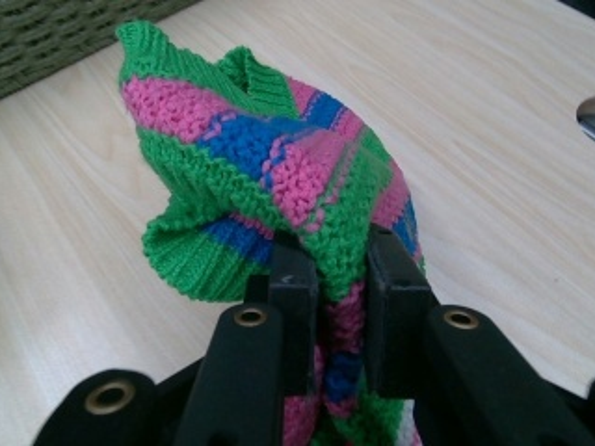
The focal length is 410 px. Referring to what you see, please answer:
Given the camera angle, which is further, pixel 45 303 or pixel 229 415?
pixel 45 303

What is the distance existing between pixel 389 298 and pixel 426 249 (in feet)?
0.580

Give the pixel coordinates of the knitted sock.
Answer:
(289, 175)

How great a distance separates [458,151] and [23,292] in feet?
0.929

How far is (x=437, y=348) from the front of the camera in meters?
0.063

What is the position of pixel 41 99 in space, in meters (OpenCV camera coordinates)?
(-0.194, -0.094, 0.302)

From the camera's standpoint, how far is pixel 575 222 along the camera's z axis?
0.243 meters

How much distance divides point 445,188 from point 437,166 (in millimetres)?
17

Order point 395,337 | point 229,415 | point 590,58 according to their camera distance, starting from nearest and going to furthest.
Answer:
point 229,415
point 395,337
point 590,58

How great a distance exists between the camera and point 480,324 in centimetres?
6.6

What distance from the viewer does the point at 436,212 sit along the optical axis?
0.815 feet

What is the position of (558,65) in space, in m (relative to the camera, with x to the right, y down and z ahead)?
(0.196, -0.118, 0.304)

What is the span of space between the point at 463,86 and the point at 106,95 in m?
0.266

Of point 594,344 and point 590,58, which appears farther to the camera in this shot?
point 590,58

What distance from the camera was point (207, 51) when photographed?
1.054 ft

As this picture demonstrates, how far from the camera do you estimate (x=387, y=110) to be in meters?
0.287

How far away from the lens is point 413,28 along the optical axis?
1.072 feet

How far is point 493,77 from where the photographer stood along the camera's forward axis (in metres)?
0.300
